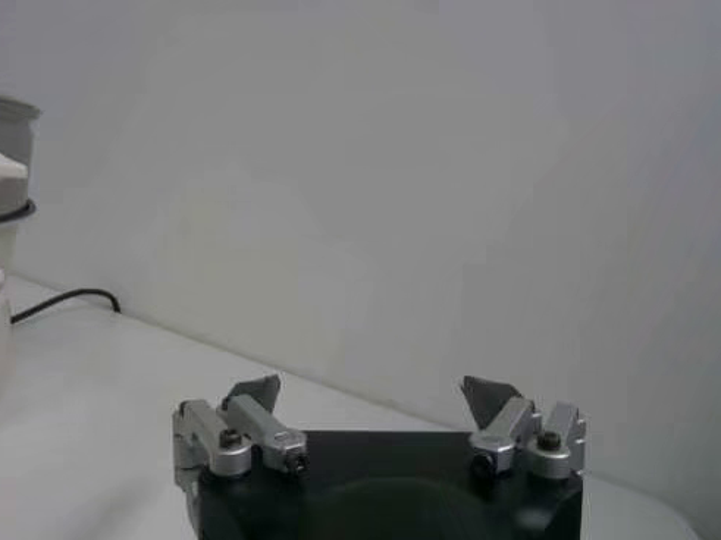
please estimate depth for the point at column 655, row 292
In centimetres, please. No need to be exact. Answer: 44 cm
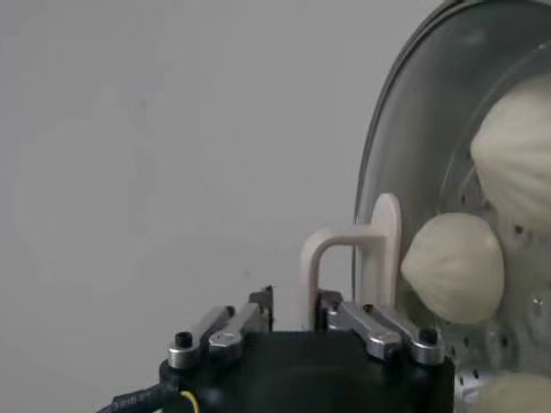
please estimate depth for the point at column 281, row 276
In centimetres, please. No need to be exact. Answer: 52 cm
